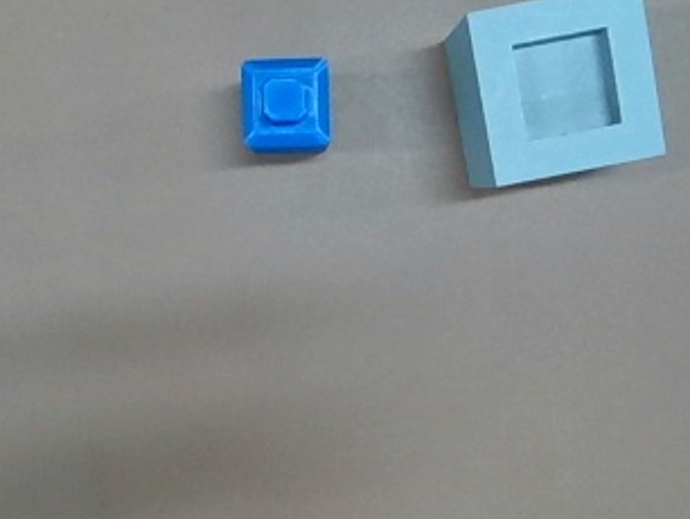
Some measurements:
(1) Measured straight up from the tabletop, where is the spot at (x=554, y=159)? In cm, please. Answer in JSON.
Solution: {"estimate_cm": 7.1}
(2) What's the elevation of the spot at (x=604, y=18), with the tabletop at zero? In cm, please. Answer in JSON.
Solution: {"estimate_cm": 7.4}
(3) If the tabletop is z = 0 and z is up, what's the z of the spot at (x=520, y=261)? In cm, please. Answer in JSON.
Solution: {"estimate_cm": 0.0}
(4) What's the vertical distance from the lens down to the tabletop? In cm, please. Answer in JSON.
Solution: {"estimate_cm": 52.6}
